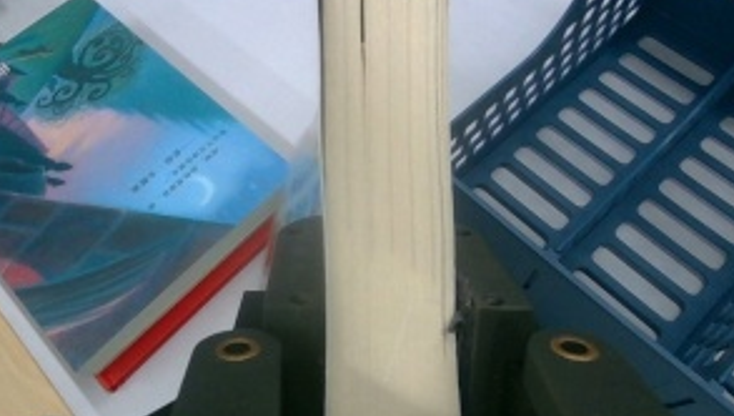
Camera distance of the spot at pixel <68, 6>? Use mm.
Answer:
394 millimeters
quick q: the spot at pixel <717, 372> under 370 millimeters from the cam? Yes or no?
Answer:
yes
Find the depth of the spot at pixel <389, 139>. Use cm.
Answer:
7.5 centimeters
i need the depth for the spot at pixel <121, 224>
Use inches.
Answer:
12.4 inches
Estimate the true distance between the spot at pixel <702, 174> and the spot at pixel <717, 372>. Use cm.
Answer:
18.2 centimeters
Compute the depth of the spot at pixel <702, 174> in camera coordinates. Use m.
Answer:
0.381 meters
